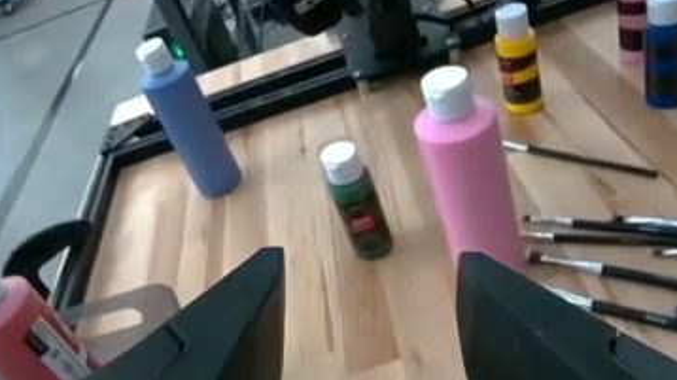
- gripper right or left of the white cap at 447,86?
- Left.
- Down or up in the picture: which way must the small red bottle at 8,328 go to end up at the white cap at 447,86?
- Up.
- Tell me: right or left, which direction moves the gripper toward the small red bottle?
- Left.
